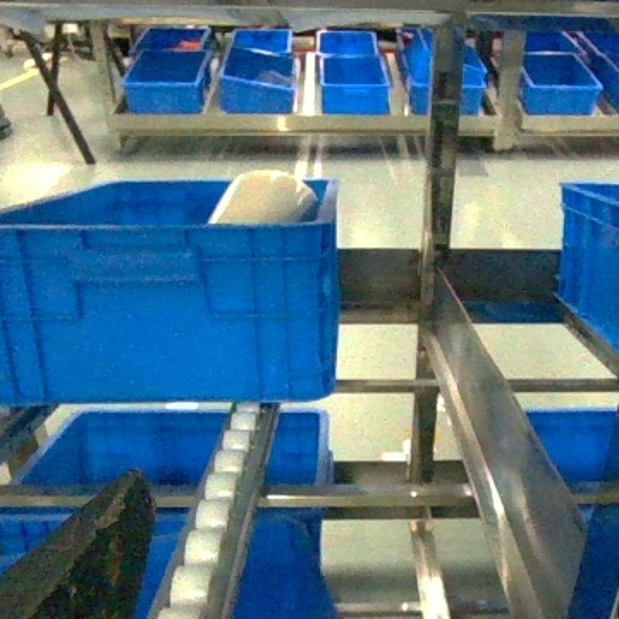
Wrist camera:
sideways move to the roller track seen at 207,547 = left by 4.8 inches
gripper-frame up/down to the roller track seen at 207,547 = down by 10.7 inches
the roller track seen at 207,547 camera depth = 17.6 inches
